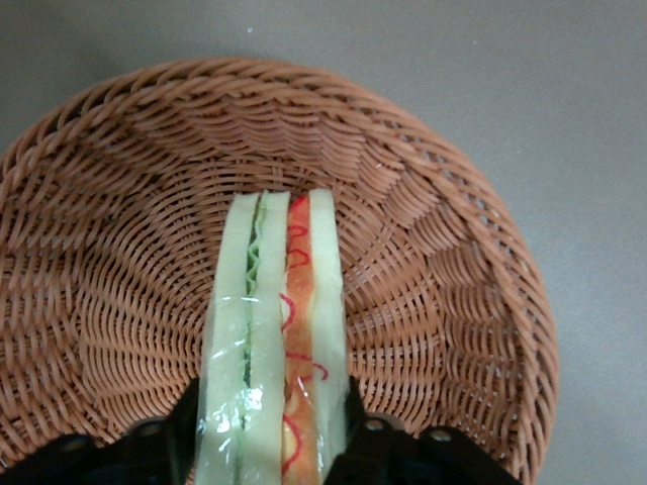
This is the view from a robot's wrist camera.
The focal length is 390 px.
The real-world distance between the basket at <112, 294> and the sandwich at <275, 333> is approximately 13.3 centimetres.
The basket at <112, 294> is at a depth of 22.4 centimetres.
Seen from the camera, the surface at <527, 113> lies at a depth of 20.4 centimetres.
